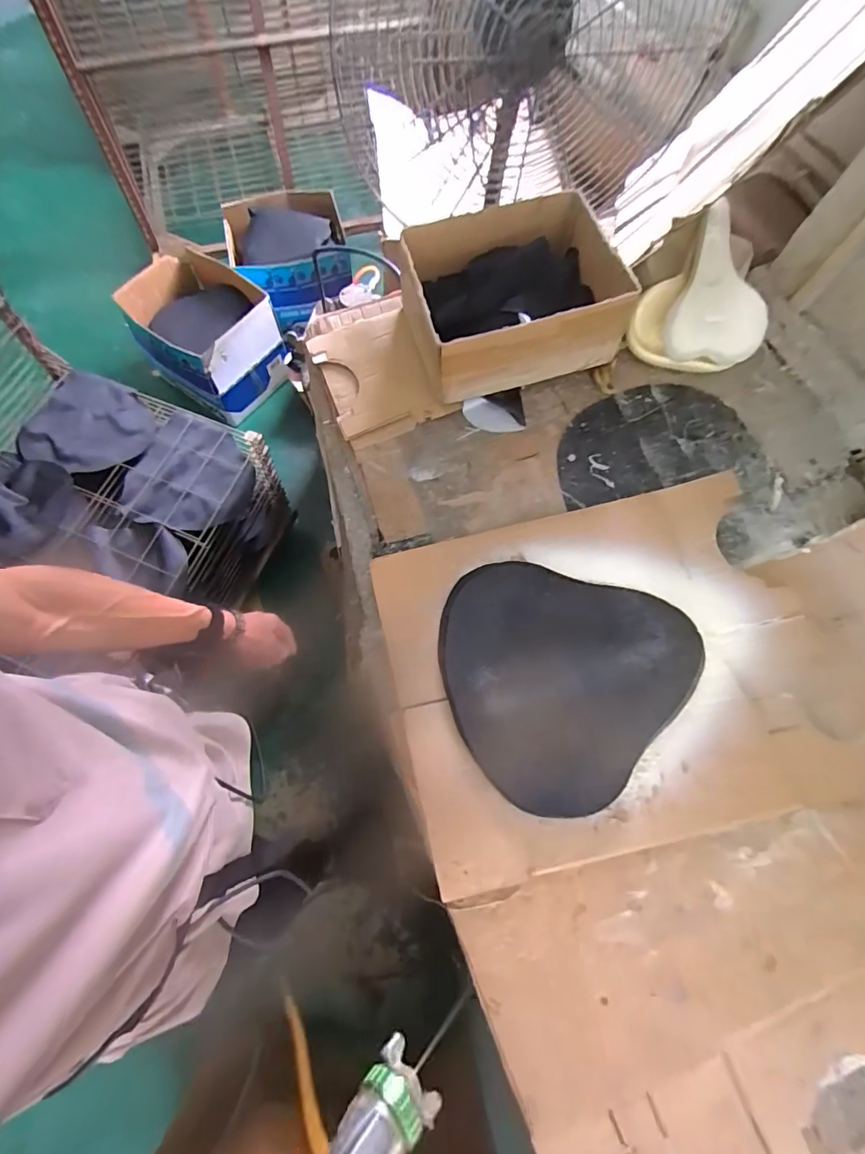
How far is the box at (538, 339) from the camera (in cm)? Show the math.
Edges: (409, 328), (630, 270)
Actual span ≈ 39.0 cm
Span in pixels = √((630 − 409)² + (328 − 270)²) = 228 px
Focal length ≈ 470 px
Distance = focal length × actual span ÷ span in pixels = 470 × 39.0 ÷ 228 = 80.4 cm
